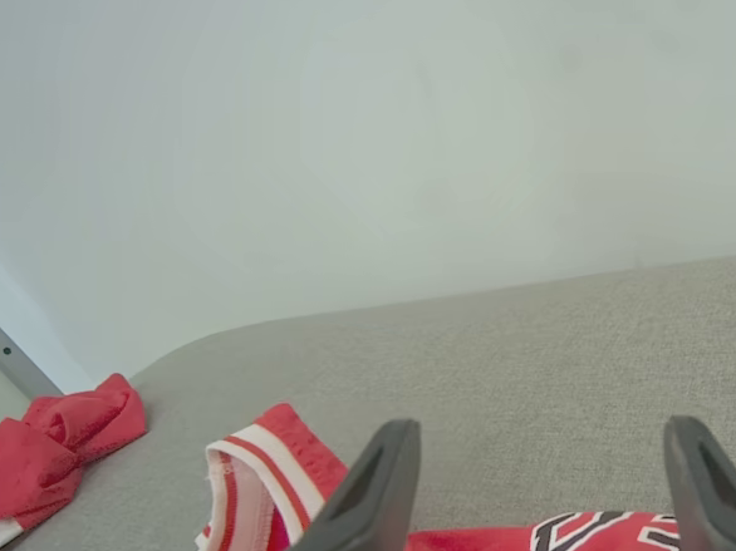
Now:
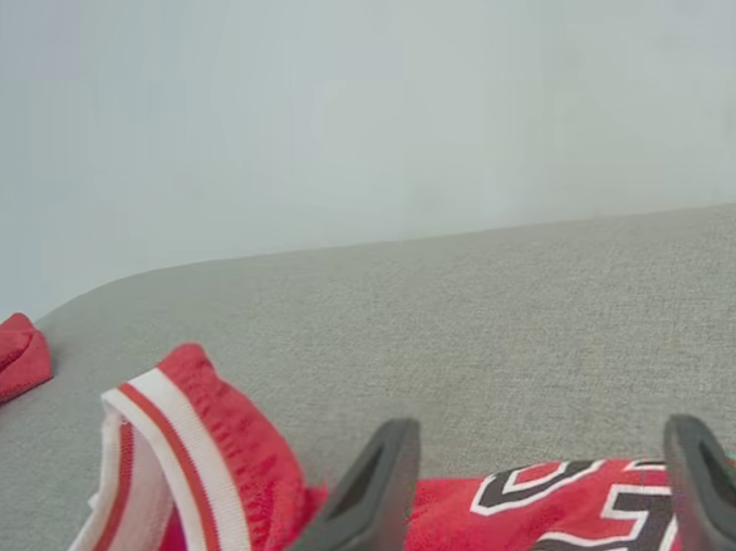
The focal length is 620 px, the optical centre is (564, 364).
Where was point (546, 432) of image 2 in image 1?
[572, 483]
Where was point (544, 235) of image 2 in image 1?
[579, 290]
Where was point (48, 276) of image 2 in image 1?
[139, 333]
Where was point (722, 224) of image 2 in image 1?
out of view
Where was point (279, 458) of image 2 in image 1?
hidden
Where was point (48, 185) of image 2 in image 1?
[139, 252]
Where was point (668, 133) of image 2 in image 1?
[699, 183]
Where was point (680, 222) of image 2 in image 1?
[704, 275]
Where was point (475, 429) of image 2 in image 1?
[509, 480]
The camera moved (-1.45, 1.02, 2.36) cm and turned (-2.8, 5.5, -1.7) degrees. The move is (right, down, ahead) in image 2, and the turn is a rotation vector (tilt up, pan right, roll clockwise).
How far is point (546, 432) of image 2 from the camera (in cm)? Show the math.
Match in image 1: (572, 483)
Lens distortion: small
Without the rotation = (572, 483) rotated by (2.8, -5.5, 1.7) degrees = (509, 452)
Shift in x = 509 − 546 = -37 px
Pixels from centre = 509 − 564 = -55 px
Depth = (focal length × move right − pixels from centre × move ahead) / shift = (620 × (-1.45) − (-55) × 2.36) / (-37) = (-899 − (-129.8)) / (-37) = -769.2 / (-37) = 20.8 cm
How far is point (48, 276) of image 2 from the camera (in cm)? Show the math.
Match in image 1: (139, 333)
Lens distortion: too large to triangulate
Estimated depth ≈ 79.7 cm
